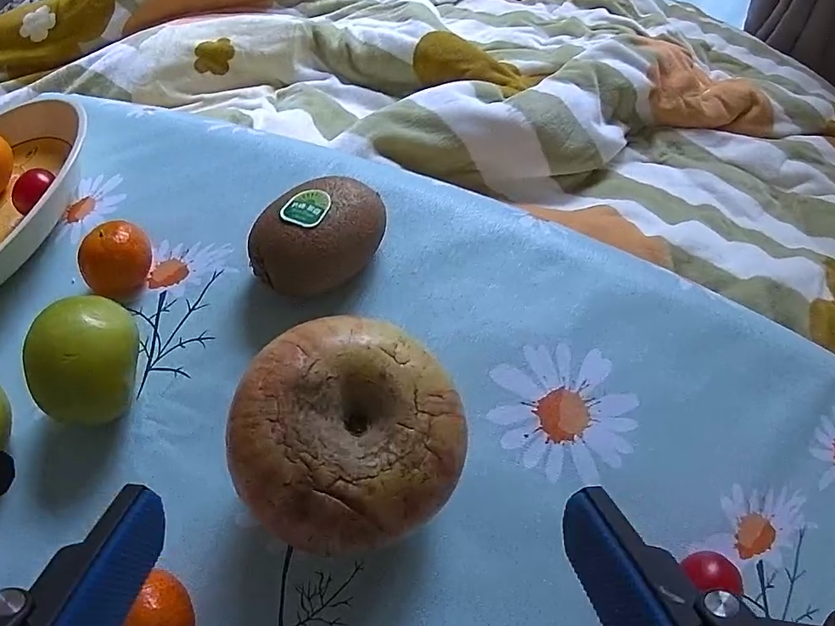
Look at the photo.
### Rotate the picture 90 degrees clockwise: which edge, bottom or top, is the cherry tomato @ column 710, row 572 now closer to?
(A) top
(B) bottom
(B)

### If the photo were rotated 180 degrees, would the wrinkled yellow-red apple be to the right or left of the small mandarin @ column 159, row 612?
(A) right
(B) left
(B)

### In a top-to-bottom list of what's in the photo, would the wrinkled yellow-red apple be placed after the small mandarin @ column 159, row 612?
(A) no
(B) yes
(A)

### Pulling a blind down over this picture from the top, which disappears first: the small mandarin @ column 159, row 612 or the wrinkled yellow-red apple?
(A) the wrinkled yellow-red apple
(B) the small mandarin
(A)

### Which way, right or left in the camera's view, would the small mandarin @ column 159, row 612 move if kicked on the side turned toward the wrinkled yellow-red apple?
(A) right
(B) left
(B)

